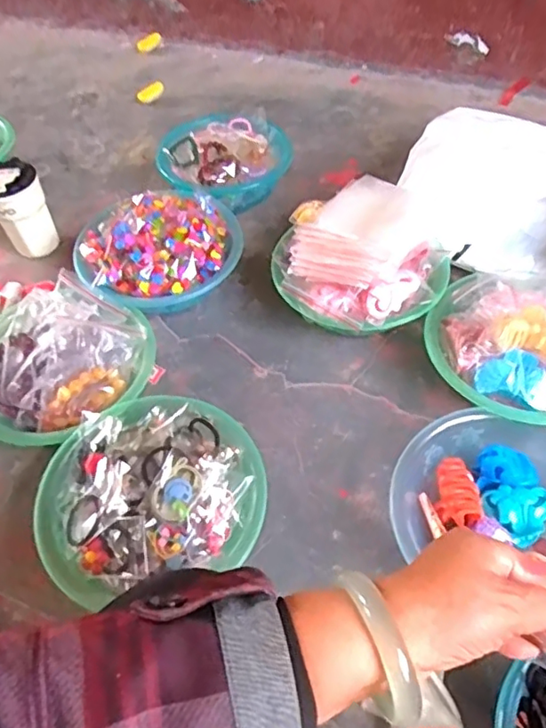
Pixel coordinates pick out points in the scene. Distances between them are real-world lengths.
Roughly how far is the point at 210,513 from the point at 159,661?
0.332m

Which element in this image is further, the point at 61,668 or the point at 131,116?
the point at 131,116

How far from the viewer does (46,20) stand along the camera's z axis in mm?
1401

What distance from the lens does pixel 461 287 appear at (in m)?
0.762

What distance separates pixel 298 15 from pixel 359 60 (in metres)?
0.161

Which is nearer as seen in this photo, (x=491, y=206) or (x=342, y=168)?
(x=491, y=206)

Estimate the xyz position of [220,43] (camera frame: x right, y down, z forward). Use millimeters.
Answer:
(-120, -726, 1304)

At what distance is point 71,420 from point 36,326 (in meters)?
0.159

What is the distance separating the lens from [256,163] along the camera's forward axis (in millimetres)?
946

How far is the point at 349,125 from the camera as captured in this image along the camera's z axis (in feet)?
3.708

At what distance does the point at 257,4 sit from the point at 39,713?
1365mm

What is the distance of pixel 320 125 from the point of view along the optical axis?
112.8 cm

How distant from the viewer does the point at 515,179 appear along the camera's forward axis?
34.09 inches

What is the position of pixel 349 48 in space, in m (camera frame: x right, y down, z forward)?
(0.165, -0.682, 1.245)

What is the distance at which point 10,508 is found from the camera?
0.693m

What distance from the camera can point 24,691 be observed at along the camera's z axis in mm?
253

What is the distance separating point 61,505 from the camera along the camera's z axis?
2.064 ft

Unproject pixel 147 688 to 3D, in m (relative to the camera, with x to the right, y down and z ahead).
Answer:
(-0.056, 0.143, 0.255)

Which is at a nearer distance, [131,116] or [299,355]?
[299,355]

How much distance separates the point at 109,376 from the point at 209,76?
86.4 centimetres

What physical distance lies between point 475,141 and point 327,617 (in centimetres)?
79.5

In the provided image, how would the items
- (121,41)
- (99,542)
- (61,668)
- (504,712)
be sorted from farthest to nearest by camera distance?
(121,41) → (99,542) → (504,712) → (61,668)

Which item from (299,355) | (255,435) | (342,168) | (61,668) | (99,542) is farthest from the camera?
(342,168)
